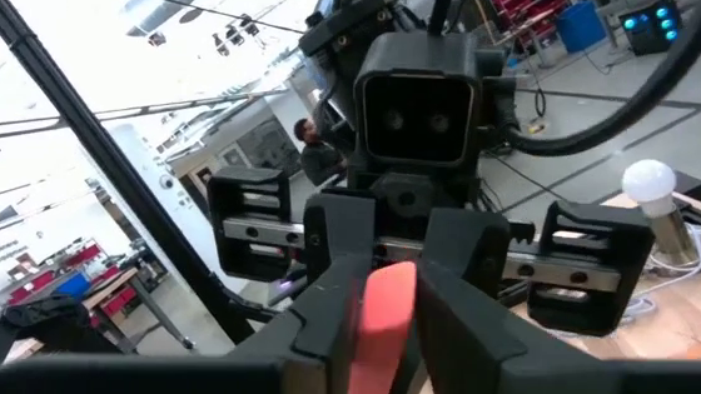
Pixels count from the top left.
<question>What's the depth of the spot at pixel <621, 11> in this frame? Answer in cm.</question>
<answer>415 cm</answer>
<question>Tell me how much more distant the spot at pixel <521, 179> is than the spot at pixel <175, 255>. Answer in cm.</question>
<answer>262 cm</answer>
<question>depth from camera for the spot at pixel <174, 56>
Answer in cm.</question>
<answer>425 cm</answer>
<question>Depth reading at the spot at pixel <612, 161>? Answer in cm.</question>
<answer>276 cm</answer>
